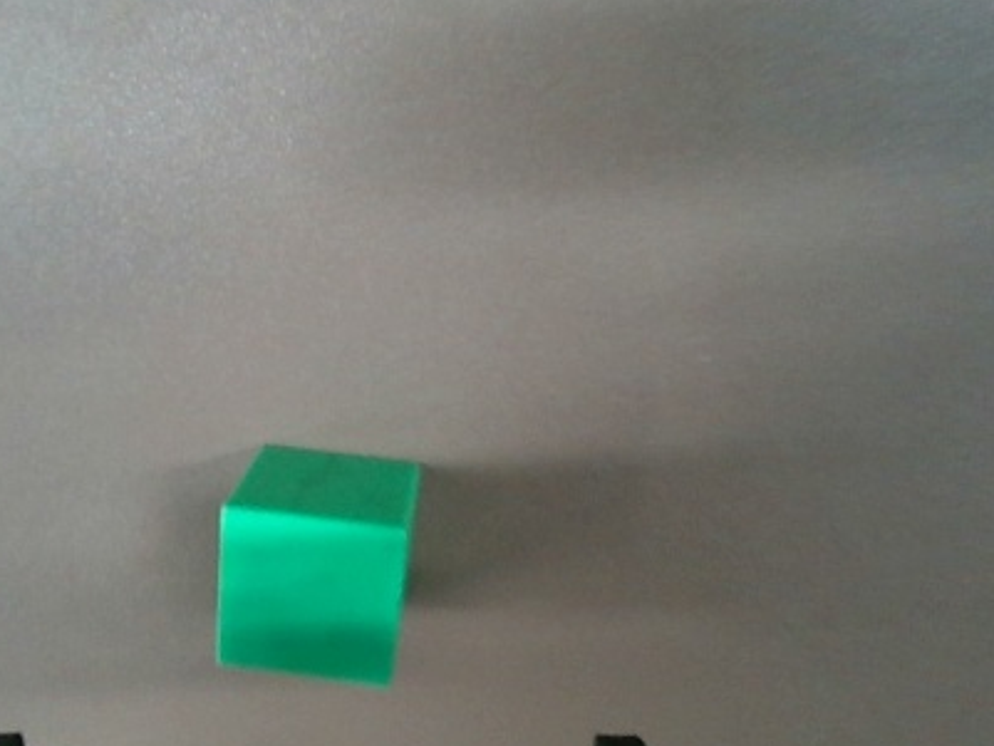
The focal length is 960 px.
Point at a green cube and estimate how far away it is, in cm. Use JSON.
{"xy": [318, 524], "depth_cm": 17.7}
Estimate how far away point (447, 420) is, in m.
0.203
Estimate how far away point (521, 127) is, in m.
0.182
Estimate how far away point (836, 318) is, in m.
0.185
